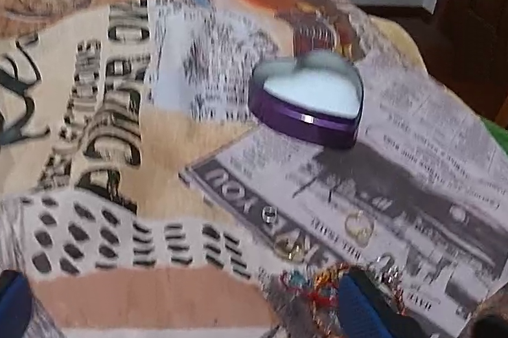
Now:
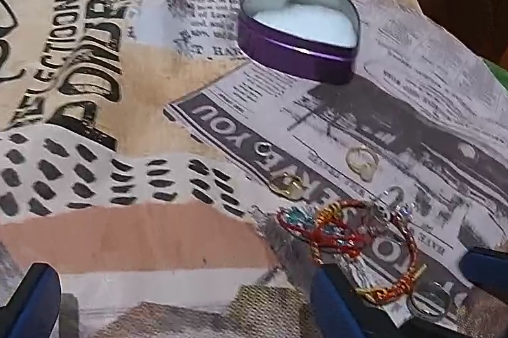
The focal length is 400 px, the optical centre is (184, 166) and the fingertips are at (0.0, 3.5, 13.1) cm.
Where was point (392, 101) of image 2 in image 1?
[390, 166]
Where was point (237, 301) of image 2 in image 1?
out of view
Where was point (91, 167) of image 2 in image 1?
[115, 230]
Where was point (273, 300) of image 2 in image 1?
out of view
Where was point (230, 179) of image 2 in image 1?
[238, 244]
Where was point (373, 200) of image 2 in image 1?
[367, 264]
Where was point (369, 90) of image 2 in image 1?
[369, 156]
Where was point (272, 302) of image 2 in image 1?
out of view
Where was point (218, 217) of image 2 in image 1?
[228, 280]
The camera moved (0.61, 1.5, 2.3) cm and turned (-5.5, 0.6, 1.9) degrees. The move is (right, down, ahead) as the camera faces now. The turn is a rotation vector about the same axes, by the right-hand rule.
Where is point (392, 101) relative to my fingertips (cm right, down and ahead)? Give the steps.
In image 1: (390, 166)
Lens distortion: too large to triangulate
Estimated depth ≈ 26.0 cm
Right of the camera ≈ 15.1 cm
Down from the camera ≈ -4.7 cm
Offset = (right, down, depth) - fingertips = (15.1, -4.7, 26.0) - (0.0, 3.5, 13.1) = (15.1, -8.2, 12.9) cm
Between the fingers? no
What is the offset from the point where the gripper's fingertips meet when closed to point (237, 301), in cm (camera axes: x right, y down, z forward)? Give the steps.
In image 1: out of view, so can't triangulate
Estimated depth ≈ 13.6 cm
Right of the camera ≈ 1.9 cm
Down from the camera ≈ 4.8 cm
Offset = (right, down, depth) - fingertips = (1.9, 4.8, 13.6) - (0.0, 3.5, 13.1) = (1.9, 1.3, 0.5) cm
Between the fingers? maybe
